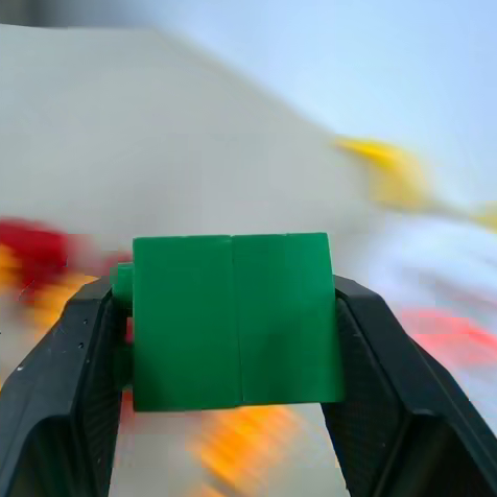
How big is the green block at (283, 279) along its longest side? Around 33mm, longest side.
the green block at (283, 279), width It's about 19mm across.
